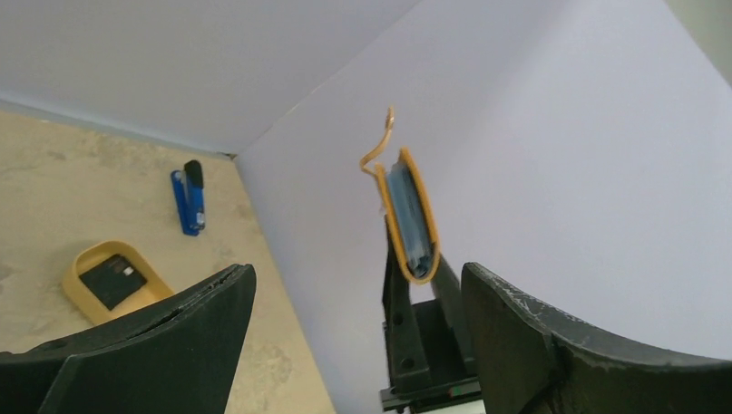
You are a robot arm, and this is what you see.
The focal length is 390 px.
Comparing the spot at pixel (263,286) and the spot at pixel (54,362), the smaller distance from the camera belongs to the spot at pixel (54,362).
The direct distance between the spot at pixel (37,212) and the spot at pixel (263,286) works out to 0.421 m.
The camera is separated from the spot at pixel (37,212) by 0.560 m.
Measured from the camera, the spot at pixel (154,209) is 0.725 m away.
